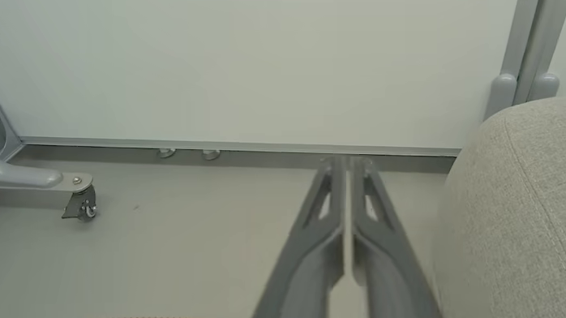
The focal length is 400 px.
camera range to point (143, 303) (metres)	0.662
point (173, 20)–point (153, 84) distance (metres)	0.142
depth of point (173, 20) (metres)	0.703
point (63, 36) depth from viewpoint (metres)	0.764
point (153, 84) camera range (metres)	0.791
